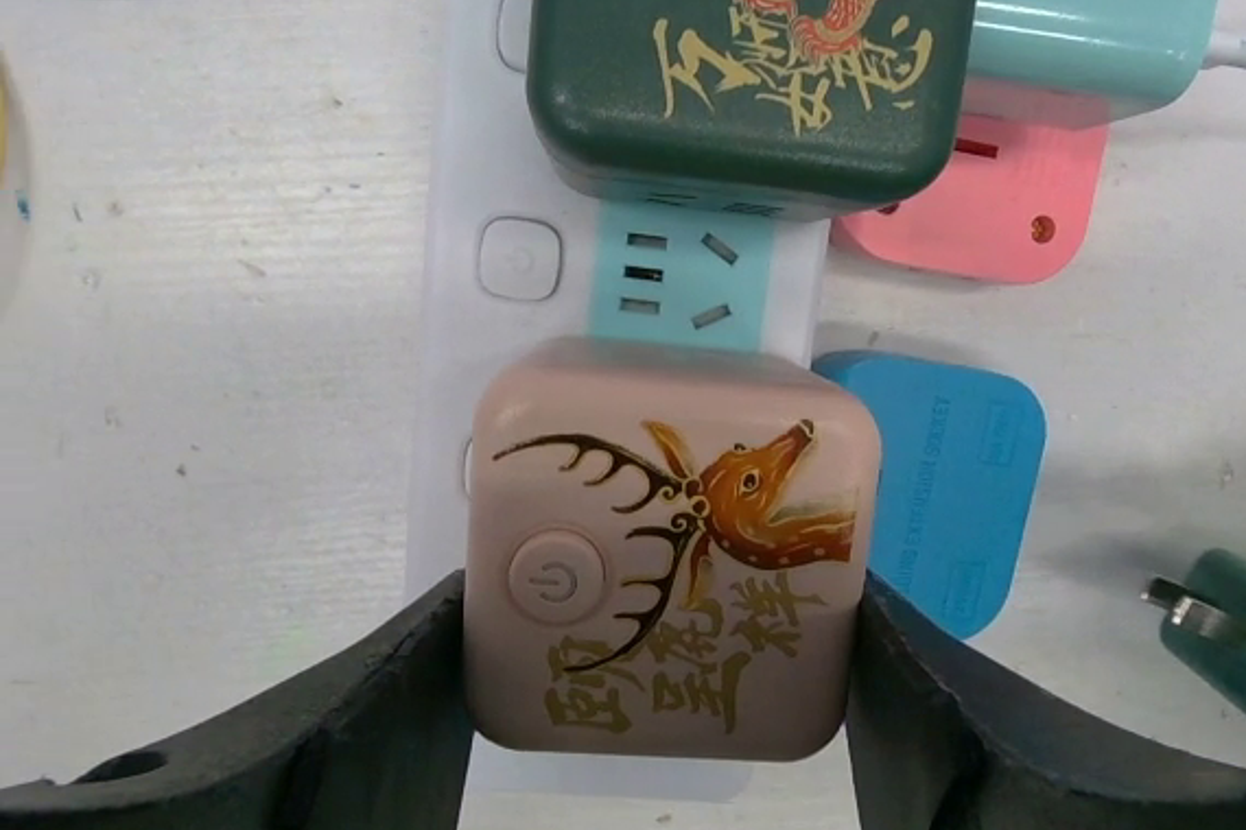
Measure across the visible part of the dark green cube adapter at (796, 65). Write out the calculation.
Real size ≈ 5.5 cm
Opposite edges: (530, 65), (967, 65)
Size in pixels = 967 − 530 = 437 px
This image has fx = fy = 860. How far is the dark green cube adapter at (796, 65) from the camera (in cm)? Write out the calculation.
Distance = focal length × real size / size in pixels = 860 × 5.5 / 437 = 10.8 cm
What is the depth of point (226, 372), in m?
0.189
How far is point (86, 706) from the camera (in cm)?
20.0
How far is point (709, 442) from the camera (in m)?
0.113
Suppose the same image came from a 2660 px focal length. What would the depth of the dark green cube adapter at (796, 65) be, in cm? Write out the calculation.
Distance = focal length × real size / size in pixels = 2660 × 5.5 / 437 = 33.5 cm
